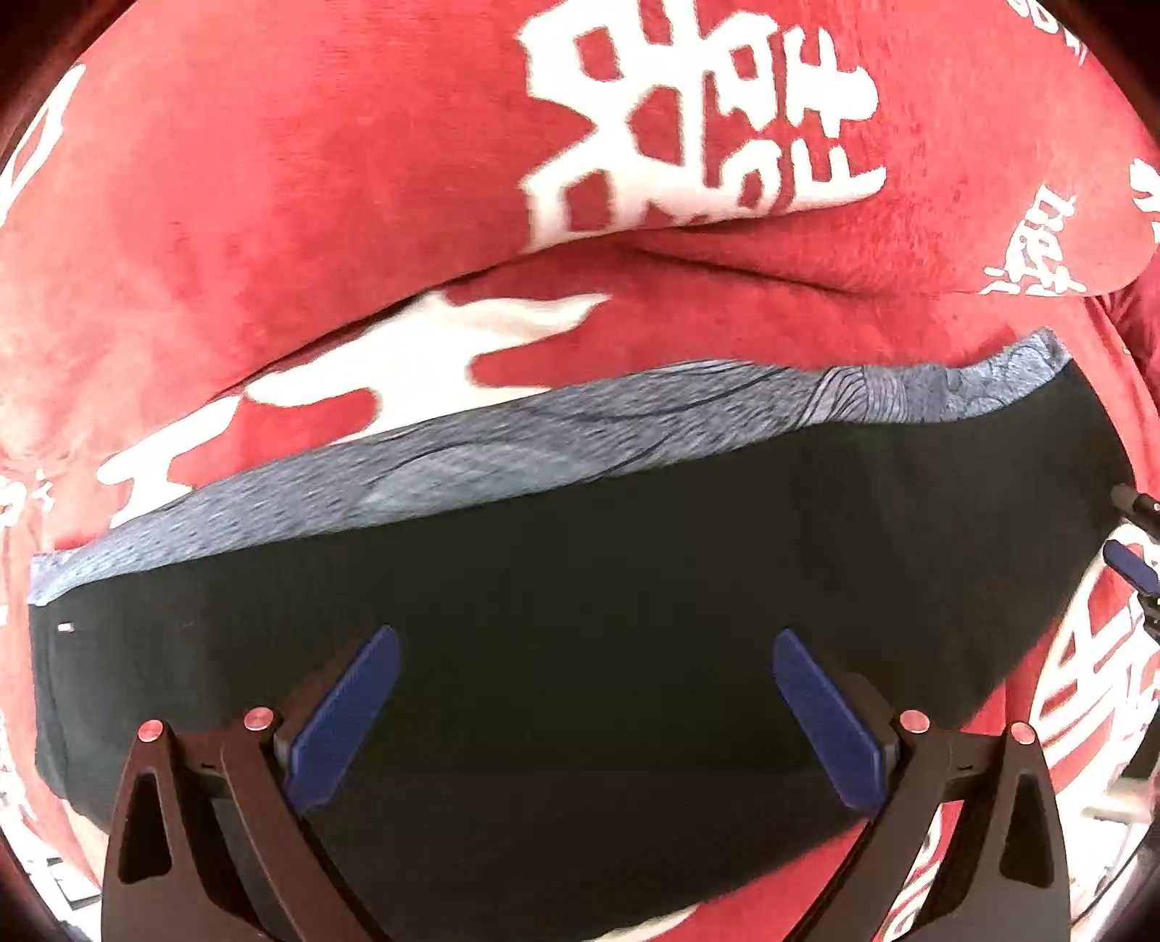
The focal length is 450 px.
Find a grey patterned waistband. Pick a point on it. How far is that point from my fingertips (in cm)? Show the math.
Where the fingertips would meet: at (582, 609), depth ≈ 13.1 cm
Grey patterned waistband: at (707, 406), depth ≈ 16.7 cm
Ahead = object depth - fingertip depth = 16.7 - 13.1 = 3.6 cm
Right of the fingertips ≈ 4.8 cm
Down from the fingertips ≈ -6.8 cm
Distance = √(ahead² + right² + down²) = √(3.6² + 4.8² + (-6.8)²) = 9.1 cm
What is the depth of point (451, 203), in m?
0.117
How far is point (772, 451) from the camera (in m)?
0.165
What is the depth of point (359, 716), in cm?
8.2
